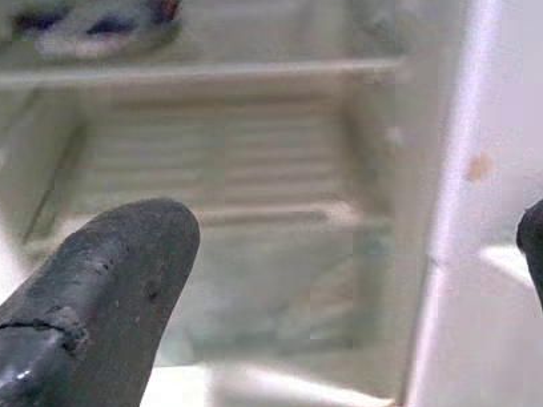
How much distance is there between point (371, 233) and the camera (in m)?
0.567

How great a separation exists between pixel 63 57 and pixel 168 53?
8.8 centimetres

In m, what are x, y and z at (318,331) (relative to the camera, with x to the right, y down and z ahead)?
(0.060, 0.161, 0.674)

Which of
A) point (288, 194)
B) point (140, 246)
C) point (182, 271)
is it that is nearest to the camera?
point (140, 246)

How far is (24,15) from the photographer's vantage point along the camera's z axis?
1.571 feet

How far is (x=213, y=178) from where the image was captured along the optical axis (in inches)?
22.97

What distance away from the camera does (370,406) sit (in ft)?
2.066

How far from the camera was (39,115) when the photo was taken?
0.567 metres

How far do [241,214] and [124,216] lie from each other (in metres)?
0.456

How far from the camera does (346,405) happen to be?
630mm

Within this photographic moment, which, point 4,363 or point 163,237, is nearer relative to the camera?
point 4,363

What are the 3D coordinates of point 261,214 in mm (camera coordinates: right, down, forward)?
(-10, 11, 540)

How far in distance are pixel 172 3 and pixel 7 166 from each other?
218 mm

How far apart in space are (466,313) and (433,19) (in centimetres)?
23.5

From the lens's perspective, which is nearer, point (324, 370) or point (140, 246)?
point (140, 246)

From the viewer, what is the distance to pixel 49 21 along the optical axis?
0.470m

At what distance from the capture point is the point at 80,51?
1.470 feet

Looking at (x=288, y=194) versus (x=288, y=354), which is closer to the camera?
(x=288, y=194)

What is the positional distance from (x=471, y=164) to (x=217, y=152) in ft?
1.272

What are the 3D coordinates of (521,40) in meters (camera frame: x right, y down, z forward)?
(0.117, -0.077, 0.238)

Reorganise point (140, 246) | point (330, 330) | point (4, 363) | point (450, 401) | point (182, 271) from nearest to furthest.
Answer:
point (4, 363)
point (140, 246)
point (182, 271)
point (450, 401)
point (330, 330)

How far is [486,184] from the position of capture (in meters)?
0.289
